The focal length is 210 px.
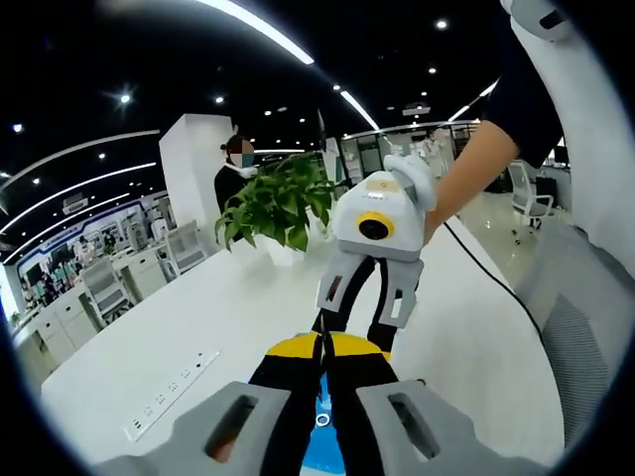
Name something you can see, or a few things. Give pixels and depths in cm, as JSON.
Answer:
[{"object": "potted plant", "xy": [278, 202], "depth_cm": 54.5}]

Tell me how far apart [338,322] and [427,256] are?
45.9 cm

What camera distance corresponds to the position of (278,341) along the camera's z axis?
1.153ft

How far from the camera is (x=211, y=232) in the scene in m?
2.825

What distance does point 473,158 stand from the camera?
0.652 feet

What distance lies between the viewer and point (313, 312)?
0.418m

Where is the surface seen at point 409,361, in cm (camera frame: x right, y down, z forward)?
(12.7, 17.8, 24.7)

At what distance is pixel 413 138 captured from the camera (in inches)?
196.31

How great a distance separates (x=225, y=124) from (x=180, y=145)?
969mm

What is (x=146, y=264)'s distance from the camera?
176.0cm

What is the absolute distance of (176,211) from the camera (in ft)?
10.037

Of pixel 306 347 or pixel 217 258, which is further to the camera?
pixel 217 258

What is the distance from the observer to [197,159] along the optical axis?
2647mm

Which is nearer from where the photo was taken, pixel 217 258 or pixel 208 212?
pixel 217 258

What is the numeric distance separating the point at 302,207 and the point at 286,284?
0.219 meters

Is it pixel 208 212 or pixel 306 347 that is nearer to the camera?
pixel 306 347

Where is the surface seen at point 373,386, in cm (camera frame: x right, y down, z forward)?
(1.7, 4.9, 5.6)

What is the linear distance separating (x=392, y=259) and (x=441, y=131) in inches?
250.99
